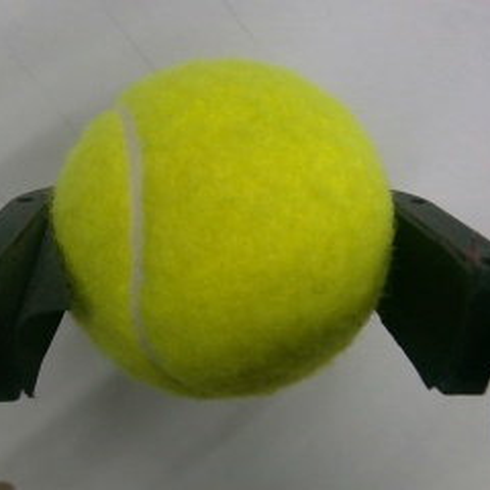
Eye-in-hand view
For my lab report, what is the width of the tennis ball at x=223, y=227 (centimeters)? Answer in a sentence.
The physical width of the tennis ball at x=223, y=227 comes out to 5.4 centimeters.
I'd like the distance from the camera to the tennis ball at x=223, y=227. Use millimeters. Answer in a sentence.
Measured from the camera, the tennis ball at x=223, y=227 is 59 millimeters away.
